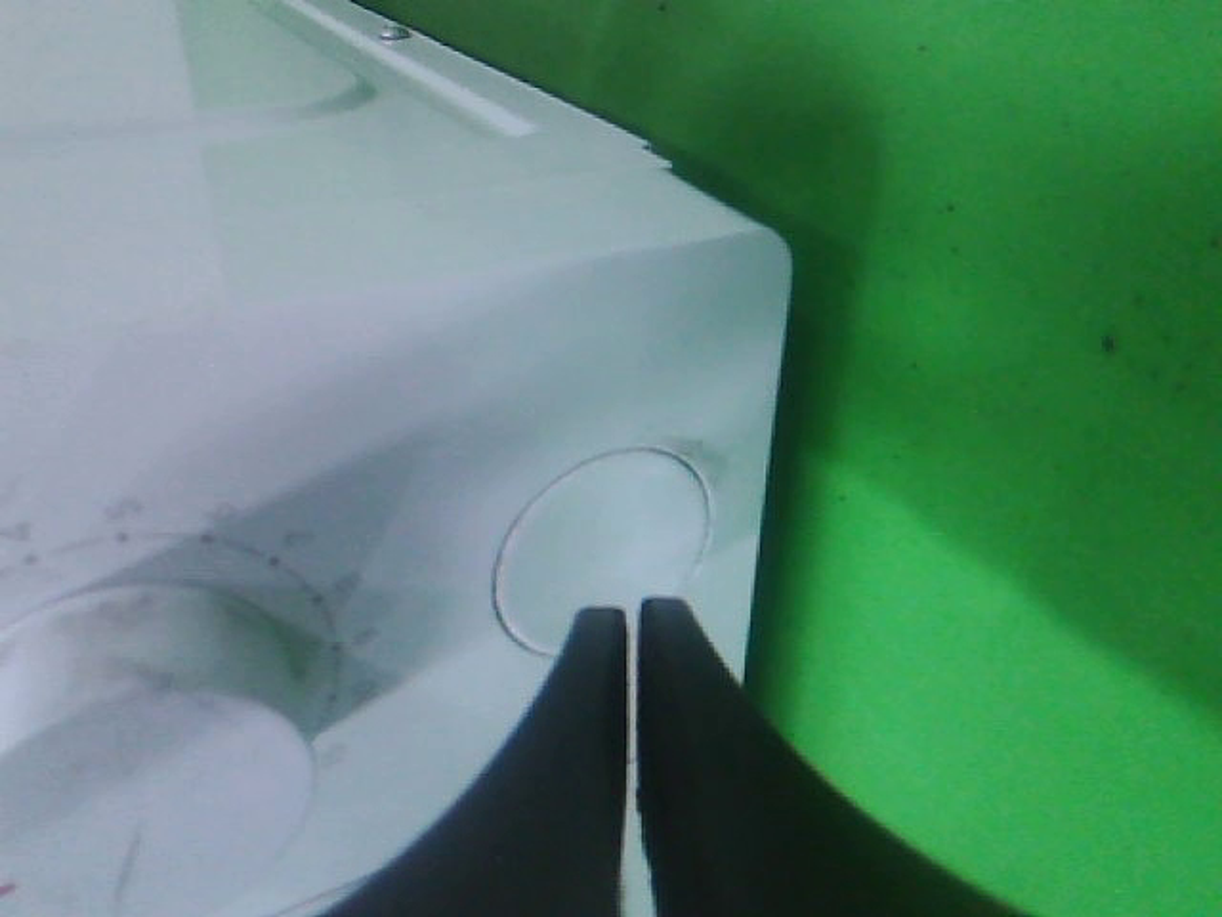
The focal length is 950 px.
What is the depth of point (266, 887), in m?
0.134
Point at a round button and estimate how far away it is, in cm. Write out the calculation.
Pixel: (606, 535)
Edges: (493, 596), (705, 491)
Apparent size = sqrt((705 - 493)^2 + (596 - 491)^2) = 237 px
Actual size ≈ 3.4 cm
Distance = focal length * actual size / apparent size = 950 * 3.4 / 237 = 13.6 cm
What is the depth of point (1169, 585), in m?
0.108
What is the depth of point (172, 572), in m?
0.105
